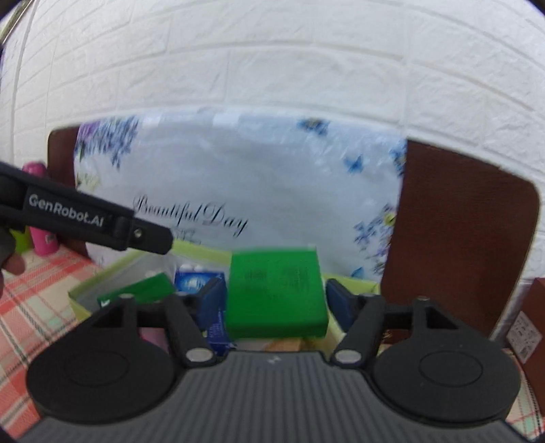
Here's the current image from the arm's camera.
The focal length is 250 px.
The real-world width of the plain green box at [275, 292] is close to 0.050 m.
